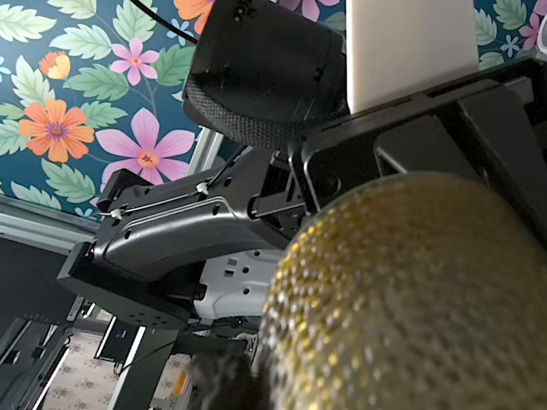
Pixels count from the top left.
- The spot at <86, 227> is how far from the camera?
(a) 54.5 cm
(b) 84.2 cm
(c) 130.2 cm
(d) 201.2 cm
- (b)
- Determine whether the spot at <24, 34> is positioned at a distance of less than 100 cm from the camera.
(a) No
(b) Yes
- (b)
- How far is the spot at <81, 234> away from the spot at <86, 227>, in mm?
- 15 mm
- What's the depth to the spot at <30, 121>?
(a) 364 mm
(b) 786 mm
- (b)
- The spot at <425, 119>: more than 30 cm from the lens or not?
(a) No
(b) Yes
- (a)
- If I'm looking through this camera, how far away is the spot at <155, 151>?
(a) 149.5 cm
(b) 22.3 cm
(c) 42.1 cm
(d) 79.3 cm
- (d)
